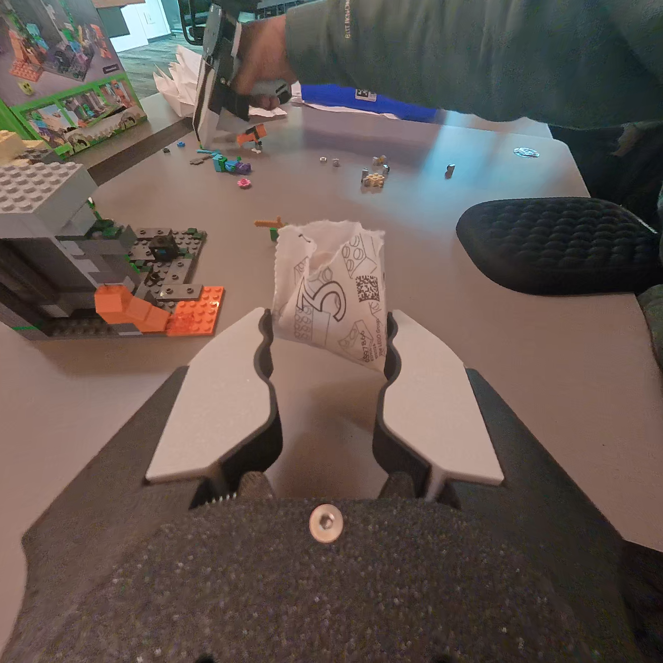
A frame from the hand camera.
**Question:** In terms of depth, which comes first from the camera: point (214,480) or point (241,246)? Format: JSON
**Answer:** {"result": "point (214,480)"}

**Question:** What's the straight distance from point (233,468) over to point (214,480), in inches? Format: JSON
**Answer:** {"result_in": 0.2}

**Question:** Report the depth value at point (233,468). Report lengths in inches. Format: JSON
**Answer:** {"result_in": 2.5}

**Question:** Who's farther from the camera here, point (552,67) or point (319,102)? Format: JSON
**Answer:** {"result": "point (319,102)"}

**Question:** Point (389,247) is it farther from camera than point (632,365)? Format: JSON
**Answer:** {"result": true}

